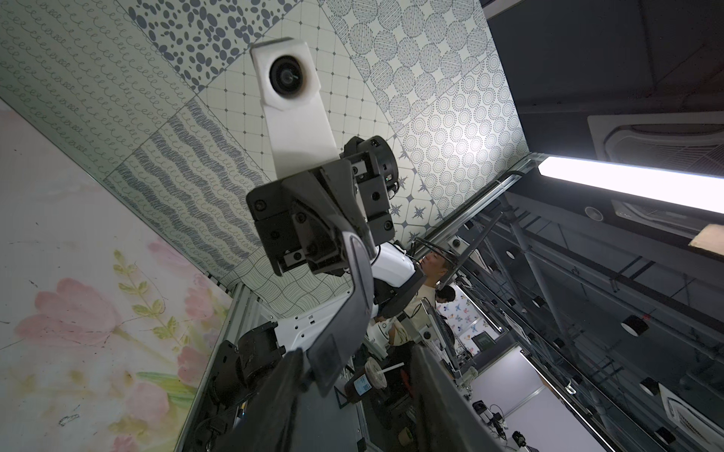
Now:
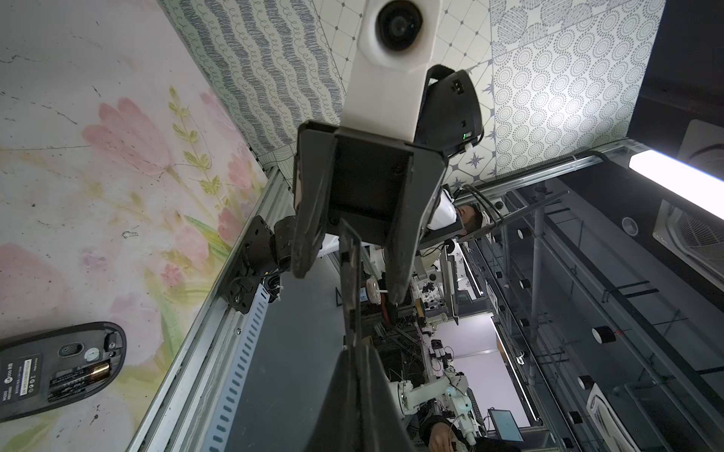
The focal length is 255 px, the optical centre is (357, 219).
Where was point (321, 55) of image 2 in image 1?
[255, 176]
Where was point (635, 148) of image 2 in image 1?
[539, 159]
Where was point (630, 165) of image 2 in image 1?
[541, 173]
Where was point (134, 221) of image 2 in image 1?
[75, 401]
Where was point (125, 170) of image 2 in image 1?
[64, 349]
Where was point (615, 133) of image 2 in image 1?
[519, 152]
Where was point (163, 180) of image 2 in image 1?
[109, 343]
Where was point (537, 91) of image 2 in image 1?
[442, 143]
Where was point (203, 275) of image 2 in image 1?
[164, 434]
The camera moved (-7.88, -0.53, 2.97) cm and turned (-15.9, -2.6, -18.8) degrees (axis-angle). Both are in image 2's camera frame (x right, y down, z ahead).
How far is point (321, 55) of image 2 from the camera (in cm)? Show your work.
In image 1: (255, 176)
Lens distortion: small, but non-square pixels can throw off triangulation
Estimated depth ≈ 58.0 cm
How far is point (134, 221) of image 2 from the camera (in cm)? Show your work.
In image 1: (75, 401)
Lens distortion: small, but non-square pixels can throw off triangulation
Estimated depth ≈ 32.5 cm
